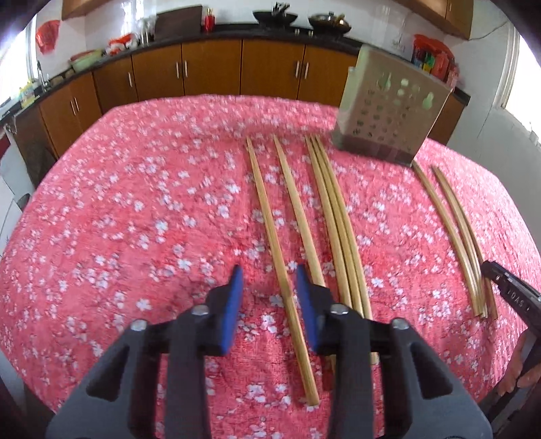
Measure the straight-line distance from the red flowered tablecloth at pixel (135, 209) to the perforated beige utensil holder at pixel (388, 108). Answer in m. Digits only.
0.292

What depth does the camera see the surface at (172, 169) at, in m? Digits only.
0.195

What's the z-distance of the surface at (187, 259) from the camera, in m? Digits only.
0.138

I'm trying to tell which is farther from the camera, the perforated beige utensil holder at pixel (388, 108) or the red flowered tablecloth at pixel (135, 209).
perforated beige utensil holder

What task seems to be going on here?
A gripper seems to be about to pick up thin wooden sticks from the table, perhaps to put them in the container.

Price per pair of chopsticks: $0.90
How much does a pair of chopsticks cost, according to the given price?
$0.90 per pair

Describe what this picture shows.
Several thin wooden sticks and a cream perforated container sit on a red flowered tablecloth, with dark gripper fingers in the foreground and wooden kitchen cabinets behind.

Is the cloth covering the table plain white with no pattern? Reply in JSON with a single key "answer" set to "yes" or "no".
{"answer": "no"}

